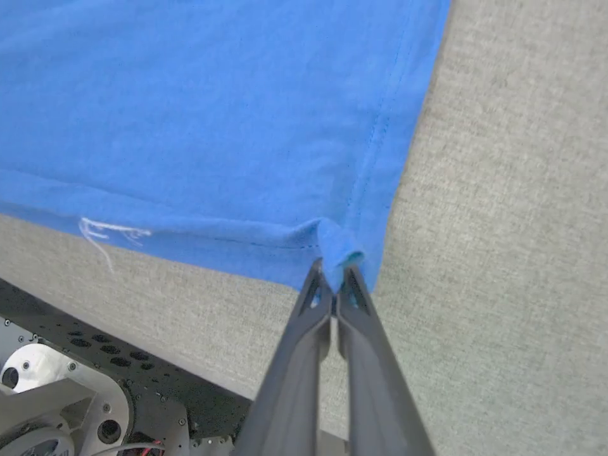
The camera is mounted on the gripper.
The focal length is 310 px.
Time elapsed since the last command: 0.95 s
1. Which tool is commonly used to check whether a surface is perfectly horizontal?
A spirit level
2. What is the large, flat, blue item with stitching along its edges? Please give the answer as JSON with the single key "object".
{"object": "piece of fabric"}
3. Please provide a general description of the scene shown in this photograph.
A piece of blue fabric with stitched hems lies on a plain, greyish-beige surface, and a dark two-fingered gripper is pinching it near a corner. Some pale loose threads are visible near its lower edge. At the lower left, there is a dark perforated bar beside silver machine parts.
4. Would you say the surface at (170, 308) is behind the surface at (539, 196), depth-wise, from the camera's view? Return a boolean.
True
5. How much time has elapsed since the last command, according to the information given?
0.95 s
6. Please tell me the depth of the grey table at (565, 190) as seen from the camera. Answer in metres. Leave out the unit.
0.124
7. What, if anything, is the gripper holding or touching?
The blue fabric, near a corner
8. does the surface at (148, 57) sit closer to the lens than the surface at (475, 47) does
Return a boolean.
False
